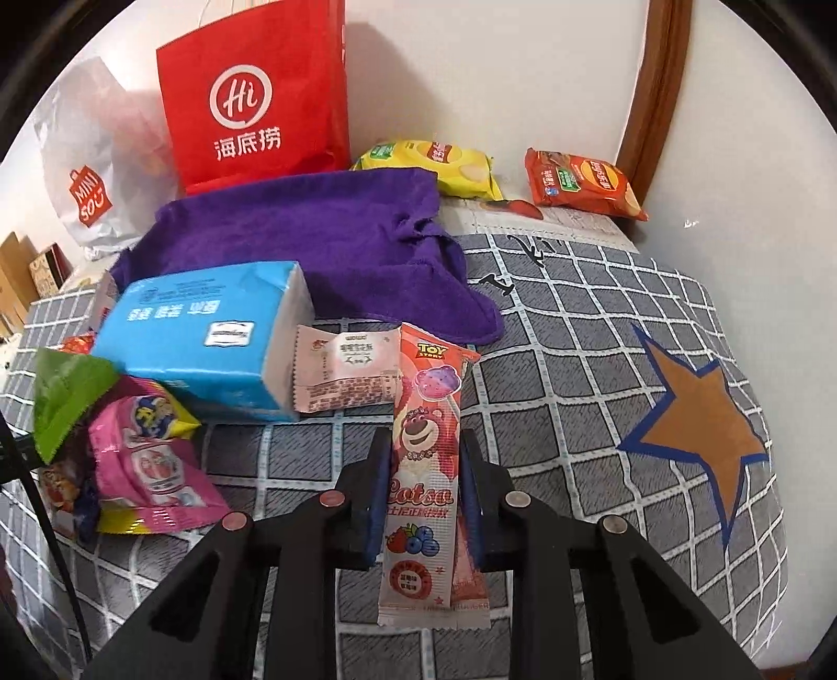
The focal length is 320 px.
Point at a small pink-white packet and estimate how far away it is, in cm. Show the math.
Pixel: (345, 372)
Endpoints: (346, 332), (346, 408)
Size in pixels = 408 - 332 = 76 px
Real size ≈ 4.4 cm
Distance from the camera = focal length * real size / size in pixels = 320 * 4.4 / 76 = 18.5 cm
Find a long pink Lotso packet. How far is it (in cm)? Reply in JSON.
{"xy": [423, 471], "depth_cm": 10.1}
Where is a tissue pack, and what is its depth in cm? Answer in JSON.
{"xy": [203, 335], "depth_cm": 13.8}
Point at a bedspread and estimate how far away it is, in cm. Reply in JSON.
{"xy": [575, 366], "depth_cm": 20.5}
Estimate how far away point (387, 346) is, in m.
0.193
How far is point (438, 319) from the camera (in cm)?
21.3
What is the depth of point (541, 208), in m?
0.379
